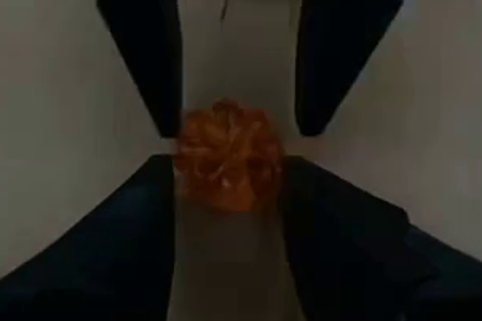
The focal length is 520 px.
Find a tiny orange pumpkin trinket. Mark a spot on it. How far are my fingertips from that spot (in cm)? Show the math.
Where the fingertips would meet: at (238, 185), depth ≈ 11.0 cm
Tiny orange pumpkin trinket: at (227, 160), depth ≈ 10.6 cm
Ahead = object depth − fingertip depth = 10.6 − 11.0 = -0.4 cm
Right of the fingertips ≈ -0.3 cm
Down from the fingertips ≈ -0.6 cm
Total distance = √(ahead² + right² + down²) = √((-0.4)² + (-0.3)² + (-0.6)²) = 0.8 cm
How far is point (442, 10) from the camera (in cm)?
13.4
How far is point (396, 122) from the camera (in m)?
0.122
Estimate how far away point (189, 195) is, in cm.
11.1
